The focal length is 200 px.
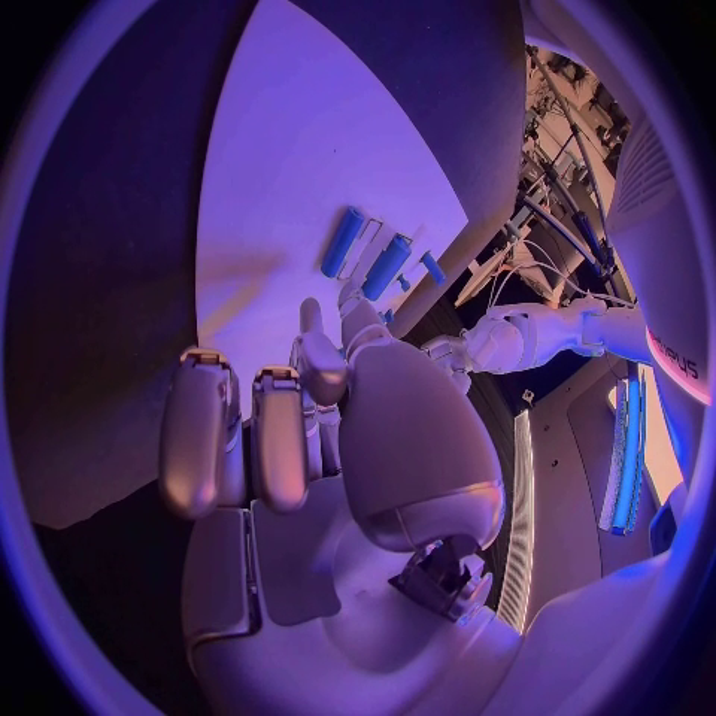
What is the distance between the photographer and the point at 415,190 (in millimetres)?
152

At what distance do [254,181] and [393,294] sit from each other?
0.871 ft

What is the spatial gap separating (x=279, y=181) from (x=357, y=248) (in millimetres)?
80

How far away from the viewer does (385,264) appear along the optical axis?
175 millimetres

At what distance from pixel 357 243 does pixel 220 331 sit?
121 mm

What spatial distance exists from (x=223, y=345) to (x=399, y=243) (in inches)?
6.57

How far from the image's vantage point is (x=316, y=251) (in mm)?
144

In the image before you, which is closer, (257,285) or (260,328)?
(257,285)

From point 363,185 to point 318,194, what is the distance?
0.035m

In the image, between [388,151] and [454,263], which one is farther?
[454,263]

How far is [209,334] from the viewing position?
0.425ft

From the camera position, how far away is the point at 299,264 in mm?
143

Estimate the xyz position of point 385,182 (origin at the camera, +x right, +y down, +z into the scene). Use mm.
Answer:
(25, -105, 128)

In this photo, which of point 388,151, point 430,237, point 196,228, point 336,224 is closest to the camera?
point 196,228

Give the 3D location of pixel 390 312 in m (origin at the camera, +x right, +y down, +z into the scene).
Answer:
(0.068, -0.066, 0.359)

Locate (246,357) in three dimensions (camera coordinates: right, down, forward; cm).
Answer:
(-10.6, 0.0, 18.4)

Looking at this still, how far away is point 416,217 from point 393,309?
20.8 cm

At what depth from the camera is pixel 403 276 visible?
0.271 m

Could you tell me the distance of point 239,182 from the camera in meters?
0.072

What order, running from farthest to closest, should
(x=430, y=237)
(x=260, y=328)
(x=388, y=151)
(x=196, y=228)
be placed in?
(x=430, y=237) → (x=260, y=328) → (x=388, y=151) → (x=196, y=228)

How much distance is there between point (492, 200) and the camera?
0.955ft

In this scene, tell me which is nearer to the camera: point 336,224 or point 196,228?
point 196,228

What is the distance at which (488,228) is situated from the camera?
42.0cm
